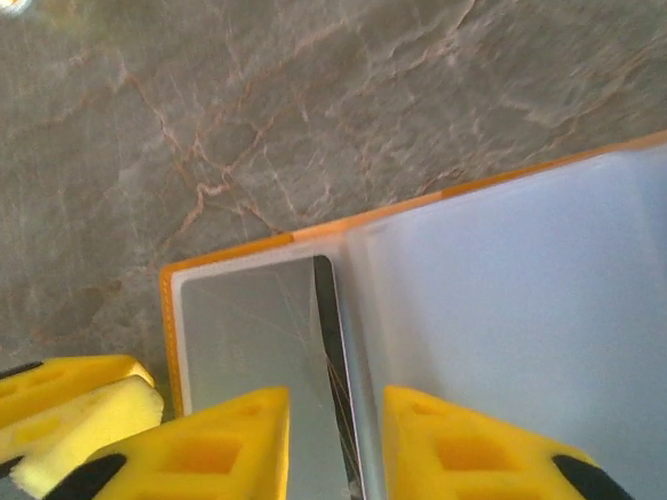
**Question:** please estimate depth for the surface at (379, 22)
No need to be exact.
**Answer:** 112 mm

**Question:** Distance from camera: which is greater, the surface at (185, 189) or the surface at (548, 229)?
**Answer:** the surface at (185, 189)

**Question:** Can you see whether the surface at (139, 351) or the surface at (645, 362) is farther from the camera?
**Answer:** the surface at (139, 351)

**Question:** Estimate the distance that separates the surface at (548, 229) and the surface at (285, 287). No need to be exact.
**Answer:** 64 mm

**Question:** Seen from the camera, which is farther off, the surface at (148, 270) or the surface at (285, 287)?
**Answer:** the surface at (148, 270)

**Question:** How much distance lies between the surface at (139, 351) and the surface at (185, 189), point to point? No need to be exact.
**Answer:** 63 mm

